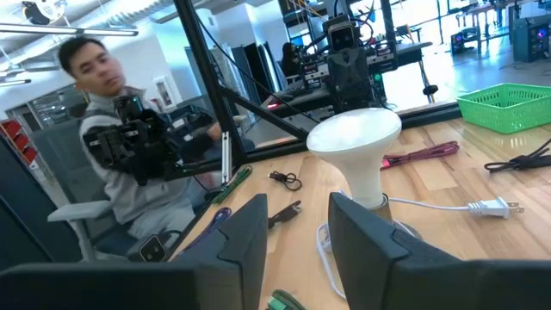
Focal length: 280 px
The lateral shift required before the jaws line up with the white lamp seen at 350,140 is 5.9 cm right.
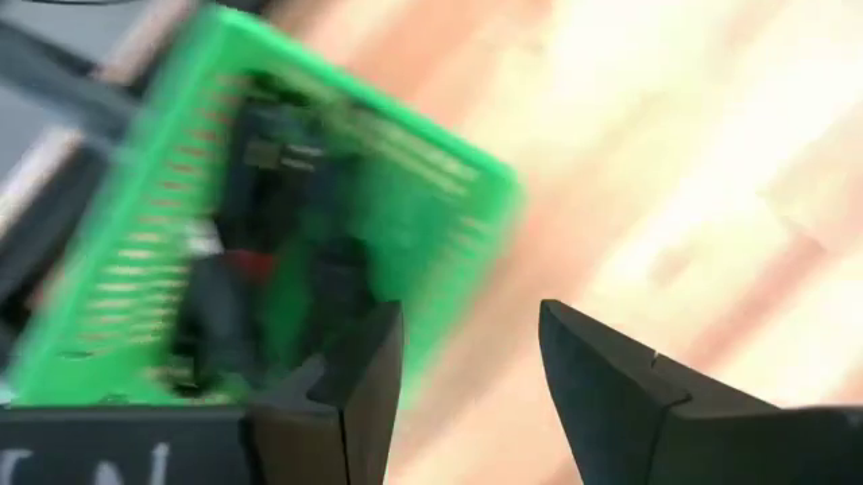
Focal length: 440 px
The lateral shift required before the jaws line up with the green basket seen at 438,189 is 0.9 cm left.
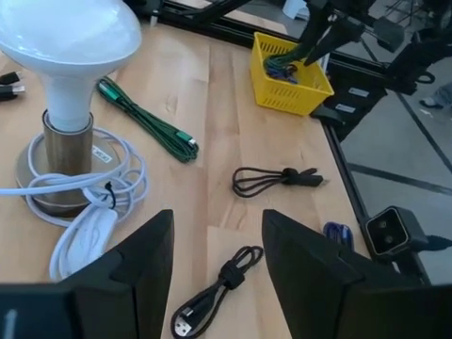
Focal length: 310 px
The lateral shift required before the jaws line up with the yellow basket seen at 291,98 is 14.0 cm right.
